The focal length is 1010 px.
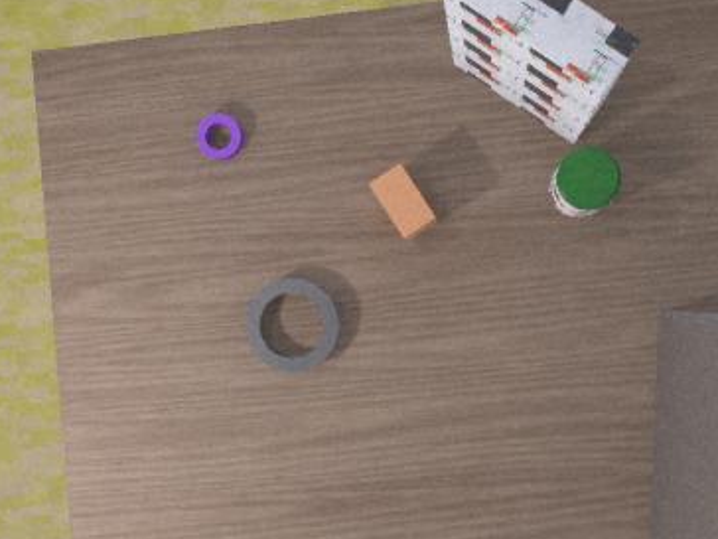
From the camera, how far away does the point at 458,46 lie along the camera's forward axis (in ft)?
3.483

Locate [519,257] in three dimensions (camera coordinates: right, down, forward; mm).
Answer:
(185, -14, 1160)

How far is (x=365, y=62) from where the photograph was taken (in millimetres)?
1187

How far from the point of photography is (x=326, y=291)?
1.181m

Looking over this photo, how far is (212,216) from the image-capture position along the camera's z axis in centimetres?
120.8

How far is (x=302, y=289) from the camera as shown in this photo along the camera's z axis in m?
1.168

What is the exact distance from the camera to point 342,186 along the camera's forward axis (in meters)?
1.188

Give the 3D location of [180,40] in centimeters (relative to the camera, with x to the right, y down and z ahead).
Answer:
(-21.4, -27.5, 121.6)

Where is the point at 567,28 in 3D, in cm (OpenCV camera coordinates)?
(17.8, -20.5, 85.9)

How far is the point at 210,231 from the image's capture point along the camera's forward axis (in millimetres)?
1208

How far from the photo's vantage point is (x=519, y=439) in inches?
45.54

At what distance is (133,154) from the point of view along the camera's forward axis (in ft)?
4.007
